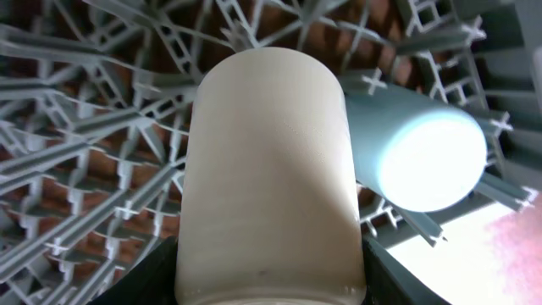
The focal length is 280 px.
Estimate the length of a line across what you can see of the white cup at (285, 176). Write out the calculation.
Real size ≈ 5.7 cm
Opposite edges: (185, 176), (354, 176)
Size in pixels = 354 - 185 = 169 px
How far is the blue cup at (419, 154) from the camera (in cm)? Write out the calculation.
Real size ≈ 6.5 cm
Opposite edges: (411, 92), (428, 212)
Size in pixels = sqrt((428 - 411)^2 + (212 - 92)^2) = 121 px
Distance = focal length * real size / size in pixels = 280 * 6.5 / 121 = 15.0 cm
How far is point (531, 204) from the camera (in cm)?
26.2
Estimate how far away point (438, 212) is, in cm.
24.6
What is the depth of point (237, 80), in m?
0.094
